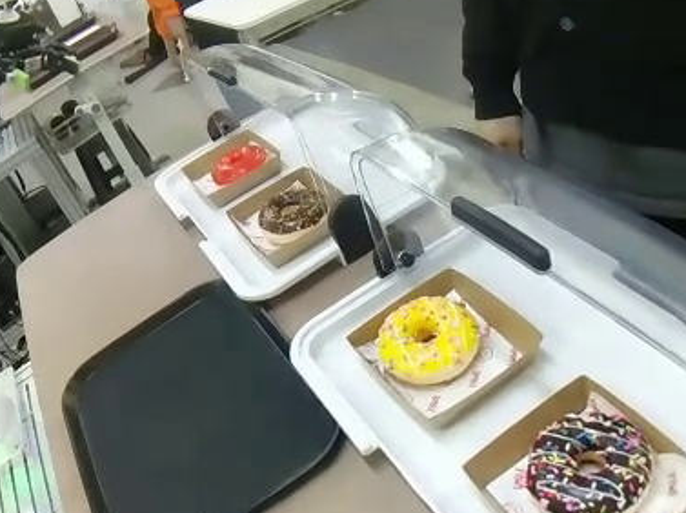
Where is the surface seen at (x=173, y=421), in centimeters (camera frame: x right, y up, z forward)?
(-17.9, -17.0, 66.0)

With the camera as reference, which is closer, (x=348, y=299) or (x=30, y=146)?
(x=348, y=299)

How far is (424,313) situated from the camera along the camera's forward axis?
60.3 cm

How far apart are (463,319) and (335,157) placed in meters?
0.208

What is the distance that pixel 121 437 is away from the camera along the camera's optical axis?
667 mm

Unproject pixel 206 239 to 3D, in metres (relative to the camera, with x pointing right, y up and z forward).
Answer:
(-0.184, 0.025, 0.879)

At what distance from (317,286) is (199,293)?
0.162m

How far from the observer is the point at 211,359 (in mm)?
713

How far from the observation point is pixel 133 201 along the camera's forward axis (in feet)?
3.543

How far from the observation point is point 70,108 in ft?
7.629

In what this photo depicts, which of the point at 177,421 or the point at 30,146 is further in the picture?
the point at 30,146

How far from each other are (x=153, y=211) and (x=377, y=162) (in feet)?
1.842

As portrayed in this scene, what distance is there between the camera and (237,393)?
2.157 ft

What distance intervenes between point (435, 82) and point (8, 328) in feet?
6.808

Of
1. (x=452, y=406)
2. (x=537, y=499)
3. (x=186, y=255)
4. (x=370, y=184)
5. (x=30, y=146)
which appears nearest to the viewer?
(x=537, y=499)

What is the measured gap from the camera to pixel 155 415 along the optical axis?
0.676 metres

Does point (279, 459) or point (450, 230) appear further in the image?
point (450, 230)

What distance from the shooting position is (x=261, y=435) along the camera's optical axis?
1.985ft

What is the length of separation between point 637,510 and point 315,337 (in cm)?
35.5

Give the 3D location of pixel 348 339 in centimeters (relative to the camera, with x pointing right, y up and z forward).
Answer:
(0.5, -8.0, 63.4)

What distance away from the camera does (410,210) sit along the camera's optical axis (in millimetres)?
680

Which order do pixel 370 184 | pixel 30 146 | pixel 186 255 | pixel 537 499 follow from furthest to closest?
pixel 30 146 > pixel 186 255 > pixel 370 184 > pixel 537 499

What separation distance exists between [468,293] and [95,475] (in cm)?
43.1
